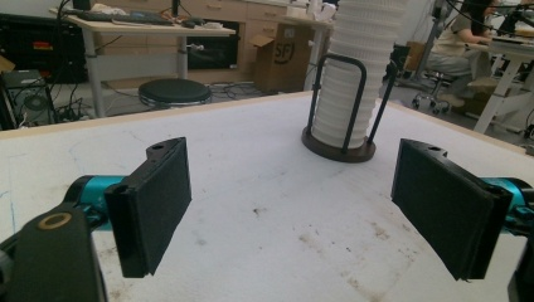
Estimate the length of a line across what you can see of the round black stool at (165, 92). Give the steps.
True span ≈ 29.9 cm
Edge pixels: (139, 92), (210, 92)
Apparent span = 210 − 139 = 71 px
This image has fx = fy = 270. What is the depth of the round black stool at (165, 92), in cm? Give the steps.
Depth = focal length × true span / apparent span = 270 × 29.9 / 71 = 113.7 cm
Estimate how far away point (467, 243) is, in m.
0.066
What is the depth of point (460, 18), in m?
2.500
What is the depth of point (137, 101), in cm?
216.1
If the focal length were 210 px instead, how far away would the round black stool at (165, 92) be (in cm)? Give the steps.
Depth = focal length × true span / apparent span = 210 × 29.9 / 71 = 88.4 cm
